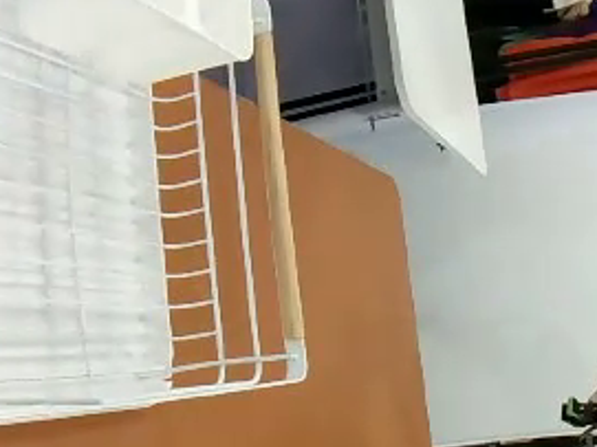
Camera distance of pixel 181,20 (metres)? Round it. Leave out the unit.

0.49

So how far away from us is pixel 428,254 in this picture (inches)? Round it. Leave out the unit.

78

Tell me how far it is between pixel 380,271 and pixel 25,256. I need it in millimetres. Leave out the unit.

687

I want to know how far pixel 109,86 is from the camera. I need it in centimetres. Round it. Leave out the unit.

65

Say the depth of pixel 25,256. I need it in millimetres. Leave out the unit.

528

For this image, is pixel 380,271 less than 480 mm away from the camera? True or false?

False

